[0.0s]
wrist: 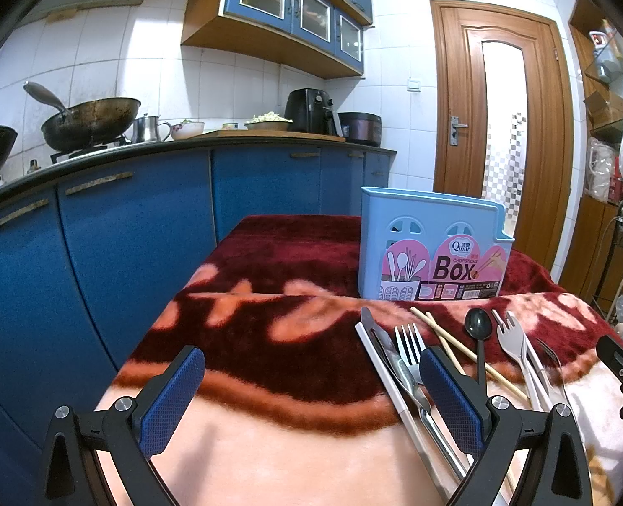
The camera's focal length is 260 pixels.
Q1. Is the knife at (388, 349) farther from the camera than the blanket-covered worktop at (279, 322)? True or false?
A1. false

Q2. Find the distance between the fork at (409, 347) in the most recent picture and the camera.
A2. The depth is 7.0 inches.

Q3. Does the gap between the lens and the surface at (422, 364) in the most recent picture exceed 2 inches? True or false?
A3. true

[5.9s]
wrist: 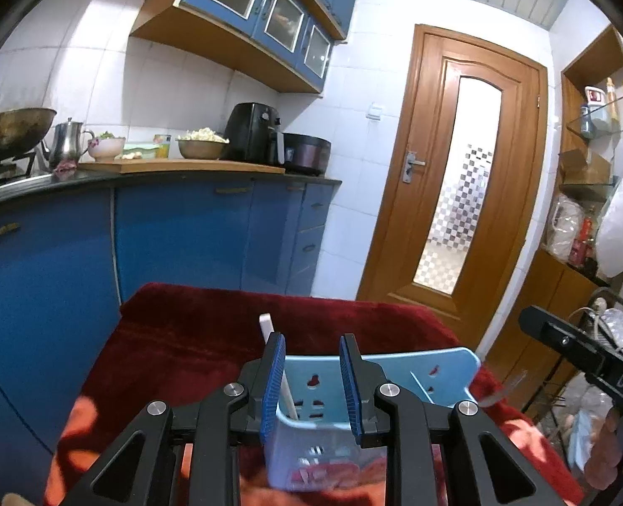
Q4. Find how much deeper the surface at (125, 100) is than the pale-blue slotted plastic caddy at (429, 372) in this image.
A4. Estimated 17.6 inches.

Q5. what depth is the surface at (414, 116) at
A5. The depth is 47.5 inches.

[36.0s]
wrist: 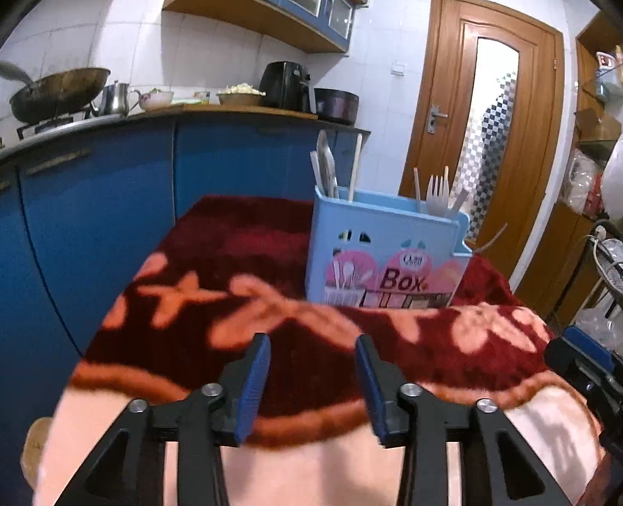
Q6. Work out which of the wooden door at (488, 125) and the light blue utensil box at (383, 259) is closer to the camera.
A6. The light blue utensil box is closer.

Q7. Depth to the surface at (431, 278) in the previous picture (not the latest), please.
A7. 54.5 inches, roughly.

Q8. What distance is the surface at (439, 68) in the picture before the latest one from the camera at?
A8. 41.8 inches, roughly.

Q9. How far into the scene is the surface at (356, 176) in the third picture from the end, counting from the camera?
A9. The surface at (356, 176) in the third picture from the end sits about 47.0 inches away.

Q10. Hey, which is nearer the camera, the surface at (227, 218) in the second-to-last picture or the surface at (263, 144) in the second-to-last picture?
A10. The surface at (227, 218) in the second-to-last picture.

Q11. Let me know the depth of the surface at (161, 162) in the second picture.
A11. I'd say 17.4 inches.

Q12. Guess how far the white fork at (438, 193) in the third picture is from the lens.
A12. About 10.2 inches from the camera.

